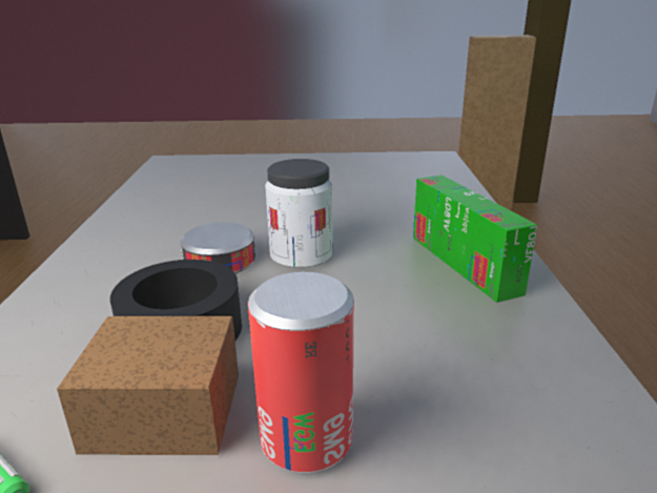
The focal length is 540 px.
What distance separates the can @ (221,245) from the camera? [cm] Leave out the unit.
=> 60.4
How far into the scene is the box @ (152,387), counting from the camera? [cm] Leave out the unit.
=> 35.2
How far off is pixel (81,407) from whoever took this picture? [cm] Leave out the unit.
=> 35.9
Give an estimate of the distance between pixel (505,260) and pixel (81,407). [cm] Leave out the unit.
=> 39.2
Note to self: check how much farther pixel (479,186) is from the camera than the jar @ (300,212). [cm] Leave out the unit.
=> 28.5
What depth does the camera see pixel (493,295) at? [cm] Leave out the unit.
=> 55.6
